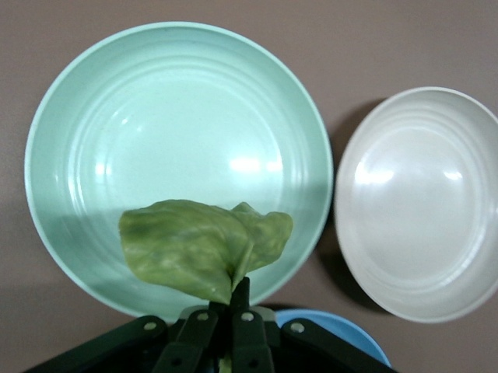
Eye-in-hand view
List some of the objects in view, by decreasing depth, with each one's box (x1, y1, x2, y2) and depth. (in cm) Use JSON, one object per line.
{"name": "white plate", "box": [335, 87, 498, 322], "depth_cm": 29.5}
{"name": "blue bowl", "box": [275, 309, 391, 367], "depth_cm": 25.3}
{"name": "mint green plate", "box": [25, 23, 333, 321], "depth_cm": 21.4}

